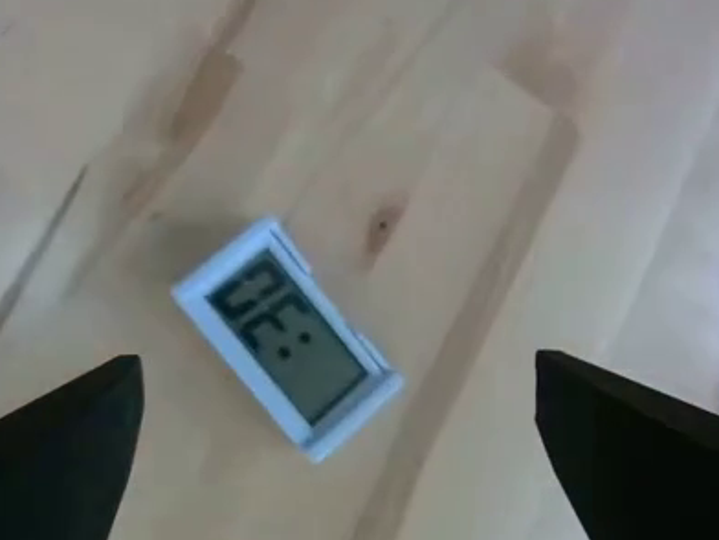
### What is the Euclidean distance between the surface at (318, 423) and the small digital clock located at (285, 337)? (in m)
Around 0.026 metres, point to point.

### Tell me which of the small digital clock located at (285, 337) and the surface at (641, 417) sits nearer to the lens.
The surface at (641, 417), by the look of it.

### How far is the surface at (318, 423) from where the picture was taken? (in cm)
Estimated at 16.4 centimetres.

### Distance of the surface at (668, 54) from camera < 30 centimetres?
Yes

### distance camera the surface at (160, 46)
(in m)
Looks like 0.169 metres.

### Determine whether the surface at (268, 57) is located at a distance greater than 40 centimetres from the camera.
No

